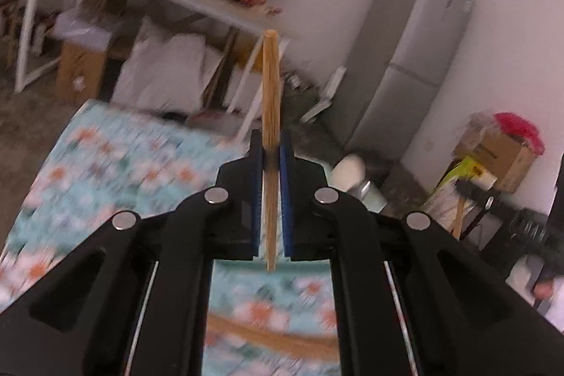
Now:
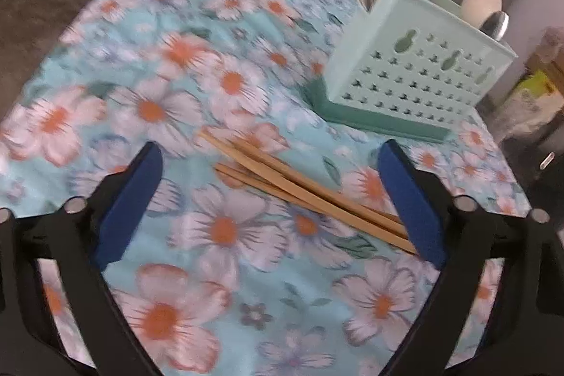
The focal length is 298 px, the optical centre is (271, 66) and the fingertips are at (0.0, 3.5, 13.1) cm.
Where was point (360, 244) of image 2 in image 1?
[250, 349]
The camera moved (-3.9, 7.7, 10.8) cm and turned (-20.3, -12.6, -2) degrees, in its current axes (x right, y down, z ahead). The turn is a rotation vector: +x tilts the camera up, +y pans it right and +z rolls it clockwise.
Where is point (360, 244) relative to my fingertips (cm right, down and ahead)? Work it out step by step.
Same point in image 1: (250, 349)
Lens distortion: too large to triangulate
Depth by eye ≈ 17.2 cm
Right of the camera ≈ 6.2 cm
Down from the camera ≈ 12.4 cm
Offset = (right, down, depth) - fingertips = (6.2, 12.4, 17.2) - (0.0, 3.5, 13.1) = (6.2, 8.9, 4.1) cm
Would the fingertips close on that exact spot? no
